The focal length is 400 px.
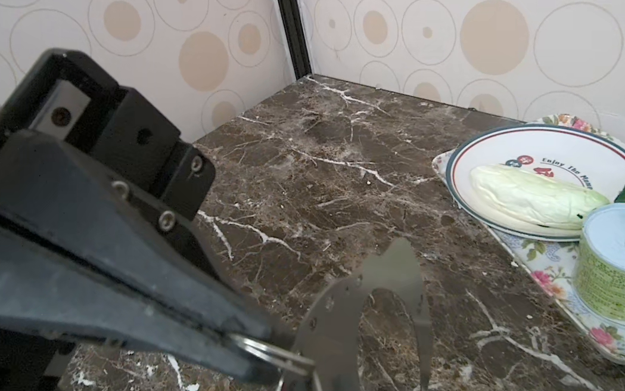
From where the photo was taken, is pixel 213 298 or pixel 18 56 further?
pixel 18 56

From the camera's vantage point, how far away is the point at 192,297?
0.303 feet

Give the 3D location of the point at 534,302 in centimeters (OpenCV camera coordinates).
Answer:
(20.0, 8.9, 35.8)

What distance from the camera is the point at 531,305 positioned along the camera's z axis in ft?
1.175

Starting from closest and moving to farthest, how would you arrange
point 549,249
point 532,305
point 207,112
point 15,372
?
point 15,372, point 532,305, point 549,249, point 207,112

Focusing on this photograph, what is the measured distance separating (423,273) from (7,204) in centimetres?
36.8

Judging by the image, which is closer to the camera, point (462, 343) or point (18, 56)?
point (462, 343)

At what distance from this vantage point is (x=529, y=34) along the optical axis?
21.18 inches

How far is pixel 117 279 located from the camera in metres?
0.096

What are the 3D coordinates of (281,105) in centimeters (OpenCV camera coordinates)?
(-5.9, -16.8, 78.1)

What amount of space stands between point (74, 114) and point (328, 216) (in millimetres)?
391

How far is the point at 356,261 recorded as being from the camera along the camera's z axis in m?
0.441

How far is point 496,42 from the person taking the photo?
0.577 m

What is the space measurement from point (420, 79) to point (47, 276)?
0.701 meters

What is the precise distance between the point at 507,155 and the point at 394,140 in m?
0.164

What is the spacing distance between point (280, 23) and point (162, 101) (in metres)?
0.307

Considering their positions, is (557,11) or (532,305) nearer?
(532,305)

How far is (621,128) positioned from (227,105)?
0.675m

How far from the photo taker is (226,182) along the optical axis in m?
0.615

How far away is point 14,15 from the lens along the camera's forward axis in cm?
56.4

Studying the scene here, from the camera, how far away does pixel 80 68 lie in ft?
0.423

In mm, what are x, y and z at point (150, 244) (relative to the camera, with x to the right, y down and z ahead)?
(-39, 11, 97)

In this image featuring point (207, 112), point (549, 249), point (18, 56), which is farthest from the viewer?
point (207, 112)
